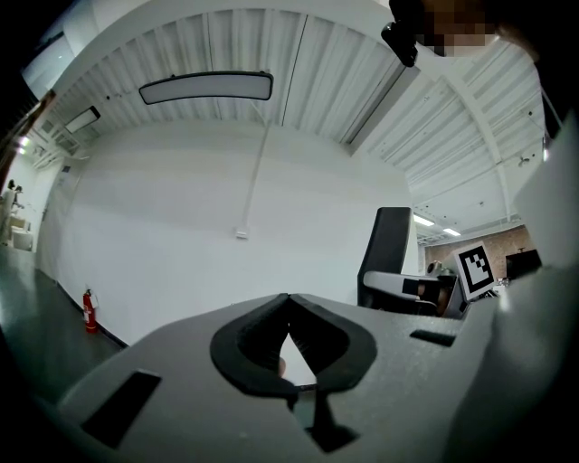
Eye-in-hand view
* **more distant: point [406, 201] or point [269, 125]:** point [406, 201]
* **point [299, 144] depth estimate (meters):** 1.4
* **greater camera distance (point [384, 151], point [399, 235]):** point [384, 151]
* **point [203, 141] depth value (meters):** 1.1
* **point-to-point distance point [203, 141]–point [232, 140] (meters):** 0.3
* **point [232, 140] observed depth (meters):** 1.2
